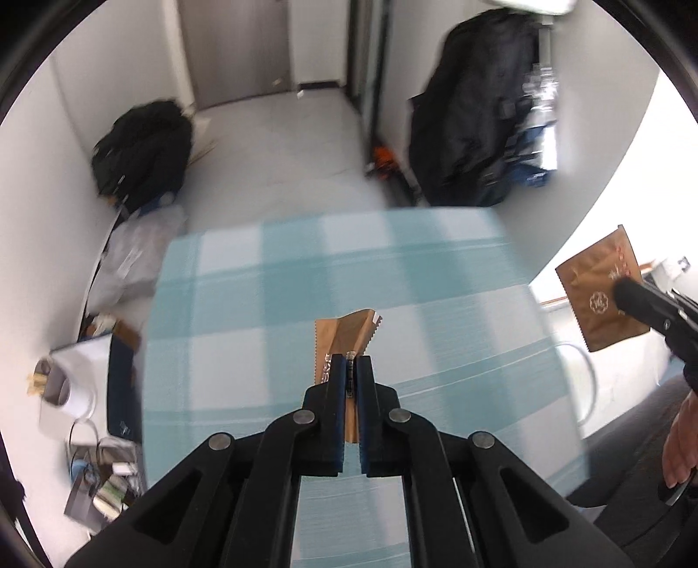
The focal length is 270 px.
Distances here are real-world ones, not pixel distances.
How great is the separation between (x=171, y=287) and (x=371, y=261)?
0.226 m

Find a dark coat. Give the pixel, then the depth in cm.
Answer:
(476,109), 31.3 cm

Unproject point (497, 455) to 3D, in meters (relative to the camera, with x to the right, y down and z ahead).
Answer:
(0.041, 0.043, 0.056)

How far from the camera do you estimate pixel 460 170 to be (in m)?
0.412

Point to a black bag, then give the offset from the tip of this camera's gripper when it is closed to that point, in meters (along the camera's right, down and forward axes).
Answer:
[144, 153], offset (-0.677, -0.513, 0.473)

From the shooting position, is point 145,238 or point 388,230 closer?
point 388,230

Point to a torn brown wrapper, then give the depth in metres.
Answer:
(347, 334), 0.129 metres

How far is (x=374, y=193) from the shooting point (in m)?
0.991

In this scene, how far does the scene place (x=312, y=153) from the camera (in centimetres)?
114.2

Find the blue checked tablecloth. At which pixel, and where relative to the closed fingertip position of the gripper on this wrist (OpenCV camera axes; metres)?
(271,315), offset (-0.072, -0.018, 0.116)

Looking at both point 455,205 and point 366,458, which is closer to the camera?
point 366,458

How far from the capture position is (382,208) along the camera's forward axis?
0.946 m

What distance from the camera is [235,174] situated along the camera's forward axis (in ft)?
3.467

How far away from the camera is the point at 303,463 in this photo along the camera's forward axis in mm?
66

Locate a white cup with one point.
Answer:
(66, 385)

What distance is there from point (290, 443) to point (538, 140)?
0.478 m

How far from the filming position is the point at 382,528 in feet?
0.516

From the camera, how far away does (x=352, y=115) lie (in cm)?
141.7

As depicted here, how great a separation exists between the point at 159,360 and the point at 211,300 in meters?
0.084

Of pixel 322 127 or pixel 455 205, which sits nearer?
pixel 455 205

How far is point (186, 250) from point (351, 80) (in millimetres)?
1979

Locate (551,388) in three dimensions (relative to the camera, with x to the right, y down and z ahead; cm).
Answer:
(21.5, 9.6, 21.2)
